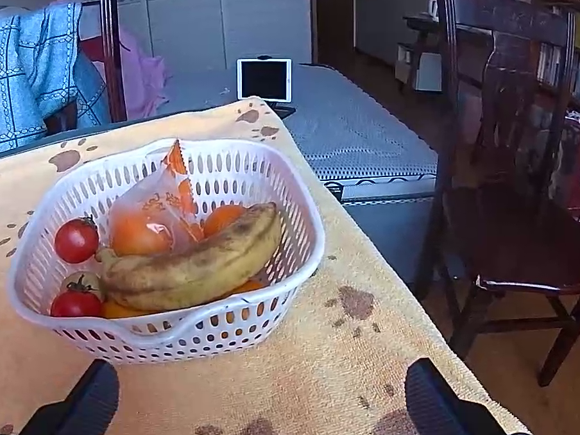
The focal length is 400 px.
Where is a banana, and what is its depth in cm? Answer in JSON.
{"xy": [206, 272], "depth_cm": 19.0}
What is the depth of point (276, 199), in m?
0.27
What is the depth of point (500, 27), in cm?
70.3
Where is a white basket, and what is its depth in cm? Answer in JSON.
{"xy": [228, 168], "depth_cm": 28.6}
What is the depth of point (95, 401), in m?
0.10
